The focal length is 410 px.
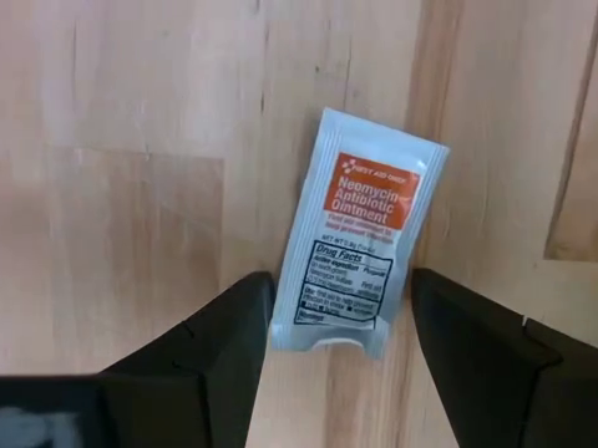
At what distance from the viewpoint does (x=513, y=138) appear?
8.3 cm

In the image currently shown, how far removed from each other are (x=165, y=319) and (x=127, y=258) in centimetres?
1.7

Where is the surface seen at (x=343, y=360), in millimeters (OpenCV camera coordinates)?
(11, 33, 99)

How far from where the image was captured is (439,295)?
8.7 cm

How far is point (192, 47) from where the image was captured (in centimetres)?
7.8

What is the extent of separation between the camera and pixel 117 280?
91 millimetres

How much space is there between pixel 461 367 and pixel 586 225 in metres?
0.044

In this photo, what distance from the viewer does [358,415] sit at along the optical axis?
4.02 inches

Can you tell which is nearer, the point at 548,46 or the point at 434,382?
the point at 548,46

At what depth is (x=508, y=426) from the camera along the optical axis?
0.212 ft

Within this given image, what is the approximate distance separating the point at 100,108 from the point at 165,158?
0.016m

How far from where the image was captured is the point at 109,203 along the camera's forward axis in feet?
0.284

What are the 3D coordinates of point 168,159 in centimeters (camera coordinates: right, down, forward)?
(-2.7, -1.3, 8.4)

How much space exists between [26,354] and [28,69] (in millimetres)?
63

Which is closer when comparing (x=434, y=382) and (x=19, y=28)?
(x=19, y=28)

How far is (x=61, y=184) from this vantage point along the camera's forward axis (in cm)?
8.5
